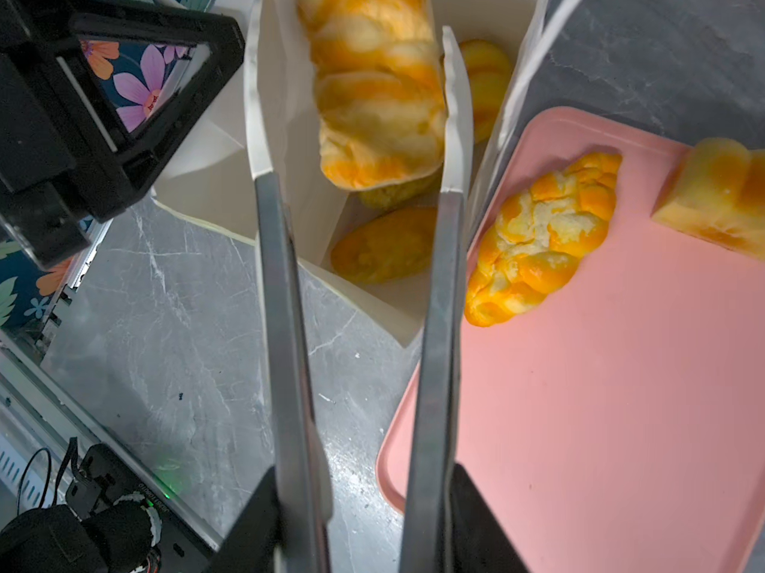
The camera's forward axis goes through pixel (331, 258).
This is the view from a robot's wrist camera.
Taking the point where the gripper's fingers meet when closed as the origin, give the x, y, z location of the knobbly pastry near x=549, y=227 in cm along the camera axes, x right, y down, z forward.
(15.8, -7.2, 24.7)

